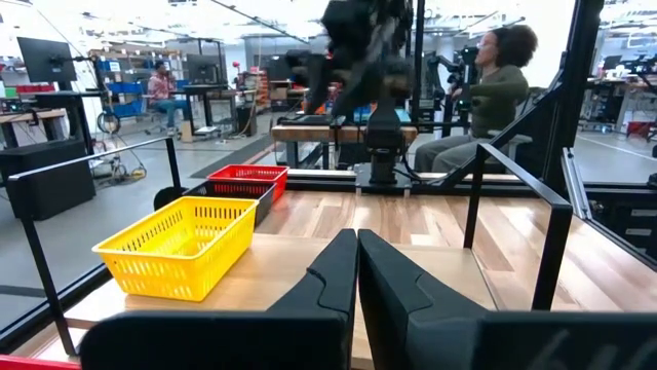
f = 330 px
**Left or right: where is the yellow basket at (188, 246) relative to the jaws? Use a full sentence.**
In this image, the yellow basket sits on the gripper's left.

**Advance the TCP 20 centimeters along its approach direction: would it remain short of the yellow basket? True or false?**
True

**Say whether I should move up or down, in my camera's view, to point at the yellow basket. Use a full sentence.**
In the wrist camera frame, the gripper points at the yellow basket by going down.

